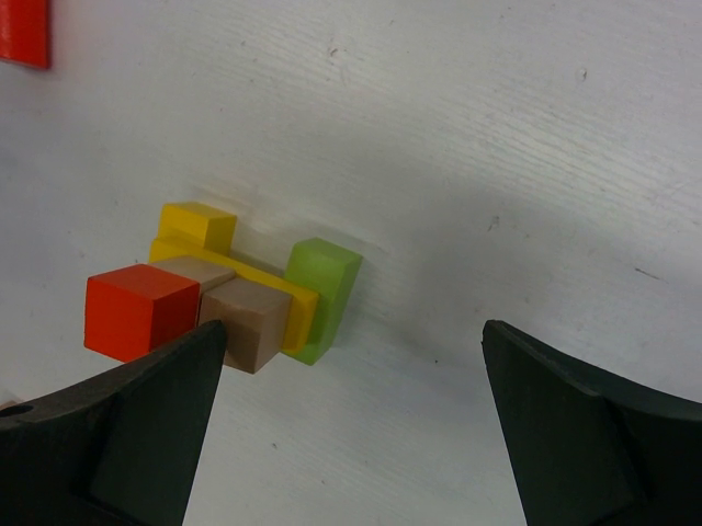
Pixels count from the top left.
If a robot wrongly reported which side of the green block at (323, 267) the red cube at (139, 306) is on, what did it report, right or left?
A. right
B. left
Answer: A.
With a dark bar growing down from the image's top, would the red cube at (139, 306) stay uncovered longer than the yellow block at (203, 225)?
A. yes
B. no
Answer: A.
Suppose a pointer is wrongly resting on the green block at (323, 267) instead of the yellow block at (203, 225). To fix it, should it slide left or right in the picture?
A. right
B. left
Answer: B.
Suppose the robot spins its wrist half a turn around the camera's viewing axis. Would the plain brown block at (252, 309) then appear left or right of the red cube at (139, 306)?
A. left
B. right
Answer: A.
